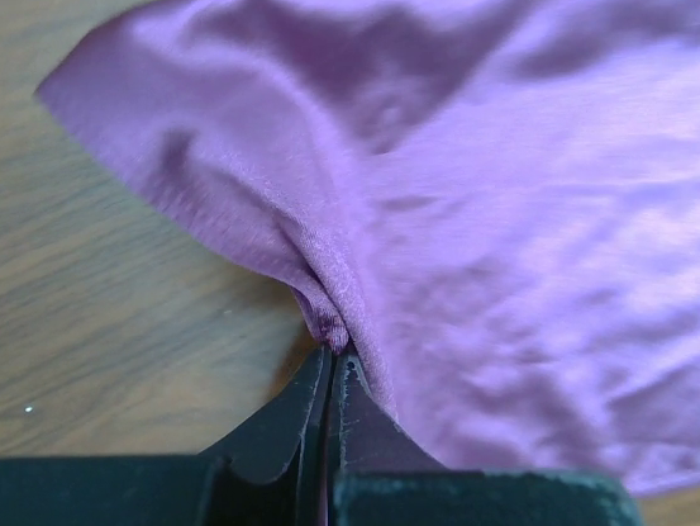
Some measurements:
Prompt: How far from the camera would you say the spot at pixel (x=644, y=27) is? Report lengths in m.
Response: around 0.176 metres

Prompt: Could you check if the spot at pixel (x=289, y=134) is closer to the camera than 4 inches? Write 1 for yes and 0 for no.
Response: 0

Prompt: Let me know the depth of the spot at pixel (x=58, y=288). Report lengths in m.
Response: around 0.176 metres

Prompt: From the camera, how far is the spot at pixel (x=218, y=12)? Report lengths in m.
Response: around 0.153 metres

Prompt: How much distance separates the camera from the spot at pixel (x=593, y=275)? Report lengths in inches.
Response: around 8.0 inches

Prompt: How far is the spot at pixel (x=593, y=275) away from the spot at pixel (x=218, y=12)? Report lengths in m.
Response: around 0.171 metres

